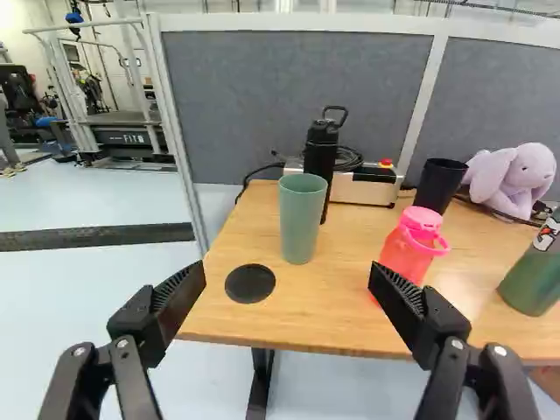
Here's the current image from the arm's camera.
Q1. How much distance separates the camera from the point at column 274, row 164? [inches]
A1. 28.5

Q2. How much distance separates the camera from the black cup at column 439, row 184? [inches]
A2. 19.1

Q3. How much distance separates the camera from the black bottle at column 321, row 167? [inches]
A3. 18.6

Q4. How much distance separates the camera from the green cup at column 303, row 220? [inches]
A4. 14.5

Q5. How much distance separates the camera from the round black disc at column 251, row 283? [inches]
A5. 15.1

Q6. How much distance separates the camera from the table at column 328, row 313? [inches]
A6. 13.3

